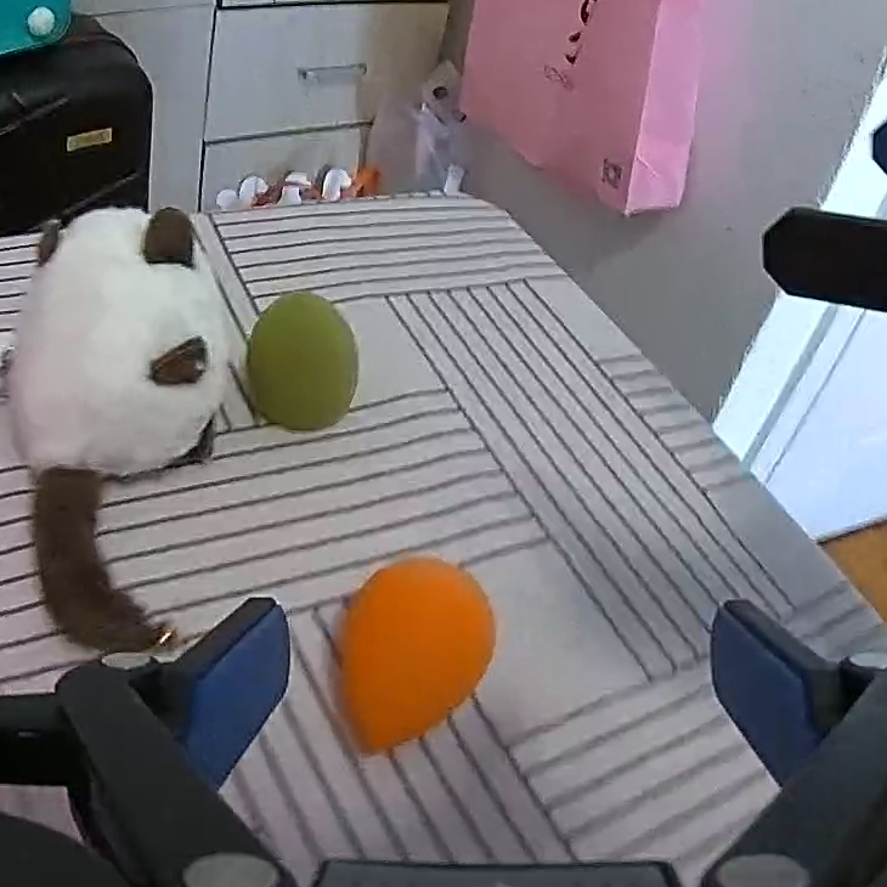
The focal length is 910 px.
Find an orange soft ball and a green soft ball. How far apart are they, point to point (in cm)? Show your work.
Orange soft ball: pixel (417, 655), depth ≈ 22.1 cm
Green soft ball: pixel (301, 363), depth ≈ 29.0 cm
Offset across the image ≈ 8.7 cm
Depth offset = 29.0 − 22.1 = 6.9 cm
Total distance = √(offset across the image² + depth offset²) = √(8.7² + 6.9²) = 11.1 cm
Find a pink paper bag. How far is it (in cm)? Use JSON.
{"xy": [585, 57], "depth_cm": 87.6}
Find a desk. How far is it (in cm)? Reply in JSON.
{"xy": [609, 434], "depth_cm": 35.1}
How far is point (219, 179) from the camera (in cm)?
115.4
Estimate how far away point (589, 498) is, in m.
0.321
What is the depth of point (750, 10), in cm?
77.3
